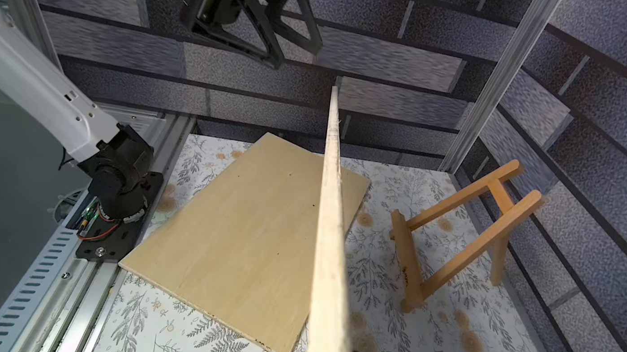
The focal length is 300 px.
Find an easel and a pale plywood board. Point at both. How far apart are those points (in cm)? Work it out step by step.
Easel: at (515, 212), depth: about 43.1 cm
Pale plywood board: at (229, 256), depth: about 51.7 cm
Difference across the image: about 44.5 cm
Depth difference = 51.7 - 43.1 = 8.6 cm
Distance = sqrt(difference across the image^2 + depth difference^2) = sqrt(44.5^2 + 8.6^2) = 45.3 cm
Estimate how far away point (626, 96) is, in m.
0.49
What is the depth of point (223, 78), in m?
0.71
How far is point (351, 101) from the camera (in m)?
0.77
